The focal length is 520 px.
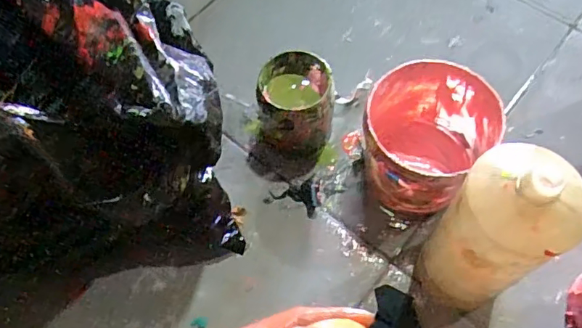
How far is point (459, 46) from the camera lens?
666mm

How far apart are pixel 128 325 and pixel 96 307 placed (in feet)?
0.128

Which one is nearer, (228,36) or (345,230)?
(345,230)

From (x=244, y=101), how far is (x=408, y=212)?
240 millimetres

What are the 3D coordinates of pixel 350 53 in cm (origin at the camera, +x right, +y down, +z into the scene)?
(7.7, -14.3, 66.7)

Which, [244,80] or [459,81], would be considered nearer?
[459,81]

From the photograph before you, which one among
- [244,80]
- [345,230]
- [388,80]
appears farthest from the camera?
[244,80]

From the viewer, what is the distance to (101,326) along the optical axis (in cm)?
52.5

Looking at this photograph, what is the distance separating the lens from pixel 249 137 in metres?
0.613

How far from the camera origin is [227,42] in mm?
679

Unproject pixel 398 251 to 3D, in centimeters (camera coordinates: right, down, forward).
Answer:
(11.6, 9.4, 55.9)

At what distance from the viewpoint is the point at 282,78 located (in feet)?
1.872

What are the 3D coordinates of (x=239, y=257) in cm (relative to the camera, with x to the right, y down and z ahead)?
(-5.5, 10.1, 56.0)

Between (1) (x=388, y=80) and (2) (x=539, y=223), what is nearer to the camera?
(2) (x=539, y=223)

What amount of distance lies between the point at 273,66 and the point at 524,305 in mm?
343

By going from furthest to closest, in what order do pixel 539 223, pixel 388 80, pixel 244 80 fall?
pixel 244 80, pixel 388 80, pixel 539 223

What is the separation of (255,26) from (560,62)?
1.275 ft

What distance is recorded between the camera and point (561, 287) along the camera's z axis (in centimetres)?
48.3

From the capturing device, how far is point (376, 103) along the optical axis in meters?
0.534

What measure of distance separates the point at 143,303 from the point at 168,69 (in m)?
0.273

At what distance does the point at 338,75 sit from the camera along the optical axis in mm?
656

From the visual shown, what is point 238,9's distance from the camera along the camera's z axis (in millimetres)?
703
